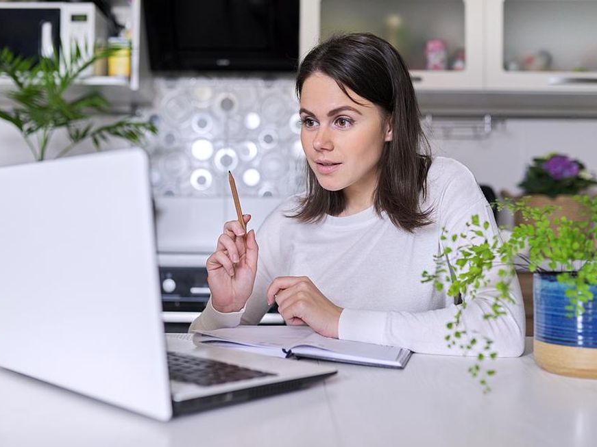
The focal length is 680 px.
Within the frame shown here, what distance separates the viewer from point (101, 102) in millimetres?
2439

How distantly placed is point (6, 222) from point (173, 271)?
1.62 metres

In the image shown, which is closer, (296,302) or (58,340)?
(58,340)

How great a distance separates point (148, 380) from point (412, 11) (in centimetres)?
236

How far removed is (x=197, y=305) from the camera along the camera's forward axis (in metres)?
2.36

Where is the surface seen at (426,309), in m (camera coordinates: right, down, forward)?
(0.27, 0.18, 1.47)

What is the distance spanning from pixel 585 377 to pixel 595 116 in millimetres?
2229

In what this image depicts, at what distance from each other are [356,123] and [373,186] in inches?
7.8

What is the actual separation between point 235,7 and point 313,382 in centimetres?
221

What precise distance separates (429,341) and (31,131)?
6.28 feet

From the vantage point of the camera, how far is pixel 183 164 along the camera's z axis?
9.47 feet

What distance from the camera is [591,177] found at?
2.63 meters

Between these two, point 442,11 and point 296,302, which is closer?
point 296,302

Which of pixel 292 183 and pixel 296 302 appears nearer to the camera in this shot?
pixel 296 302

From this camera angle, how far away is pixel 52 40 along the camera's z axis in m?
2.49

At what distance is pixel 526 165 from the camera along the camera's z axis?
285cm

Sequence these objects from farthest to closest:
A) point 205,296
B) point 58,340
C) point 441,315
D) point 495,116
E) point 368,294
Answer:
point 495,116
point 205,296
point 368,294
point 441,315
point 58,340

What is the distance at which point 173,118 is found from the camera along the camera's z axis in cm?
289

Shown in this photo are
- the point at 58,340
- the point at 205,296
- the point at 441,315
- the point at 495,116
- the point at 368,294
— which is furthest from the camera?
the point at 495,116

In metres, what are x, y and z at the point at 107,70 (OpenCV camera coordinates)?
(-0.73, -0.58, 2.60)

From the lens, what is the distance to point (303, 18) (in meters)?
2.58

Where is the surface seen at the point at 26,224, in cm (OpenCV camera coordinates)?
(-28, 0, 71)

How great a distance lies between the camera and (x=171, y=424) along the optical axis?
629 mm
